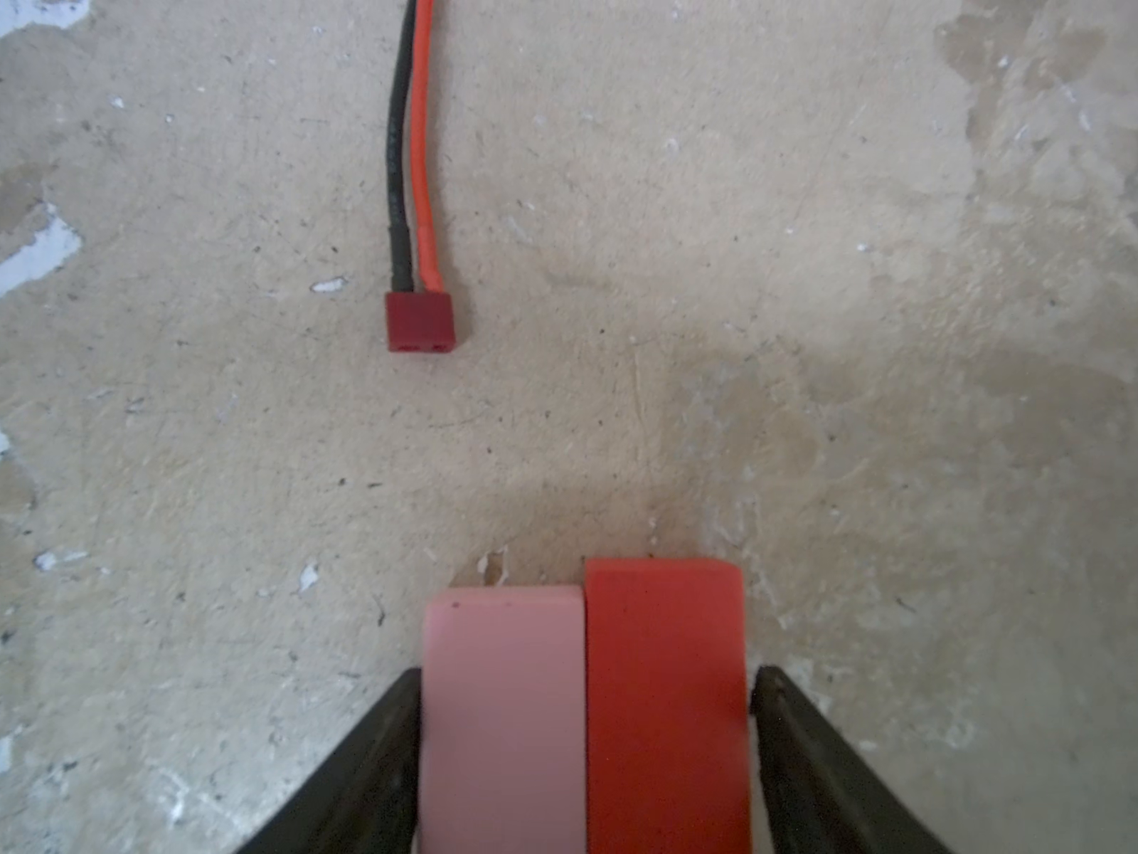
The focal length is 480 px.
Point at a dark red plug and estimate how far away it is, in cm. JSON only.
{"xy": [419, 321], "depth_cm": 10.1}
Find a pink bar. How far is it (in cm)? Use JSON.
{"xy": [501, 703], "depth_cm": 8.6}
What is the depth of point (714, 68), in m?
0.122
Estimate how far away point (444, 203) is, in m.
0.113
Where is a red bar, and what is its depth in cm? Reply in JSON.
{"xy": [664, 687], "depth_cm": 8.8}
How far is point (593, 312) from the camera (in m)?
0.112
